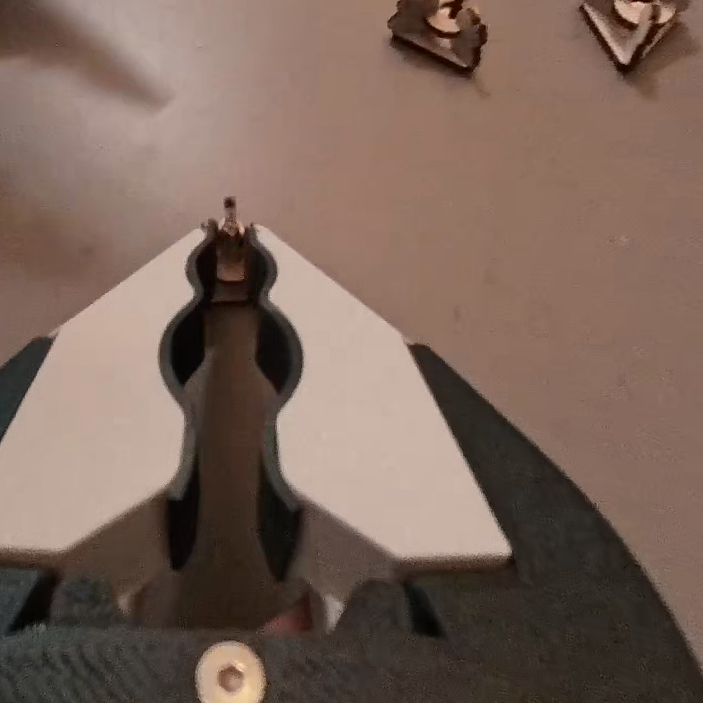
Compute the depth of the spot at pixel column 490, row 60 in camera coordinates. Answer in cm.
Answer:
Close to 19.3cm.
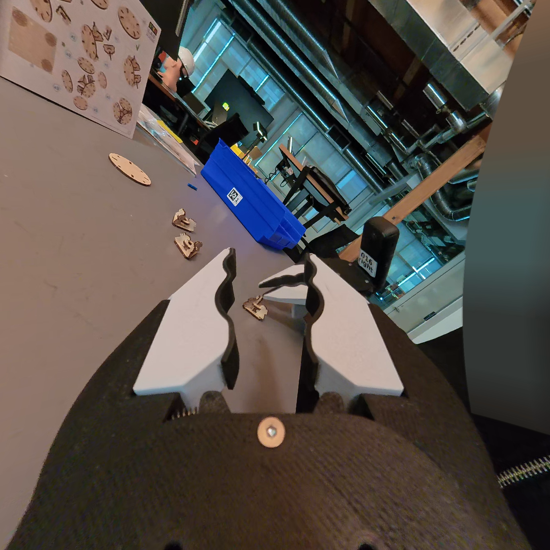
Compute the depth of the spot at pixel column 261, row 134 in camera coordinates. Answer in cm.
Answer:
Close to 362.4cm.
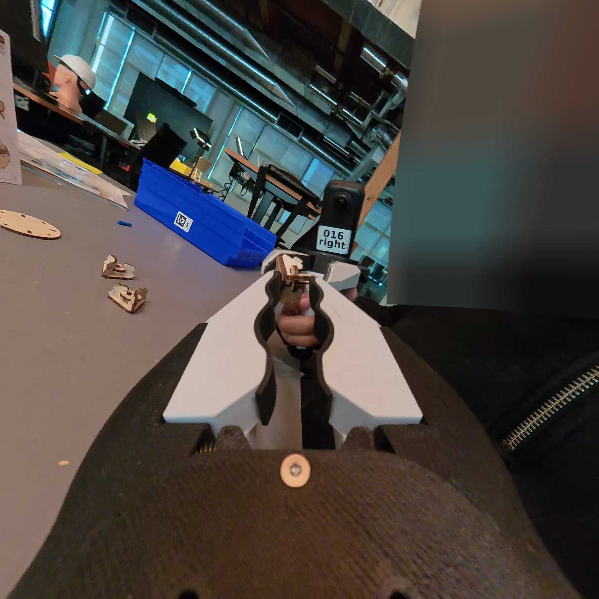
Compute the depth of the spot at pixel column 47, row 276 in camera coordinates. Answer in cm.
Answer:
Close to 21.7cm.
